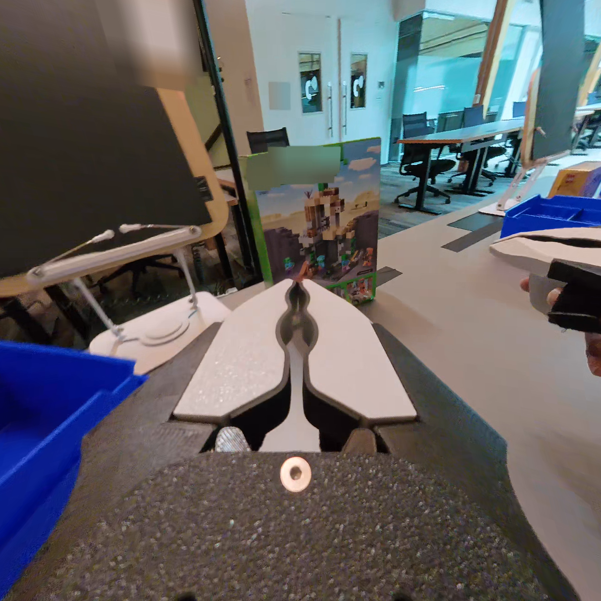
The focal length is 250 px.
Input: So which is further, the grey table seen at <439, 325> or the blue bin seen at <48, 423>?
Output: grey table
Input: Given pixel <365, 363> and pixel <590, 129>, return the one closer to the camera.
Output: pixel <365, 363>
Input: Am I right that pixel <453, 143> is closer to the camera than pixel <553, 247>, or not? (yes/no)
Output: no
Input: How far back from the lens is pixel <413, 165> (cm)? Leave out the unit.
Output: 310.0
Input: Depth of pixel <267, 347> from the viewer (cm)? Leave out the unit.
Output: 8.4
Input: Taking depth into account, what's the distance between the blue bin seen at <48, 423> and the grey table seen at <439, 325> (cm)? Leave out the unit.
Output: 55.7
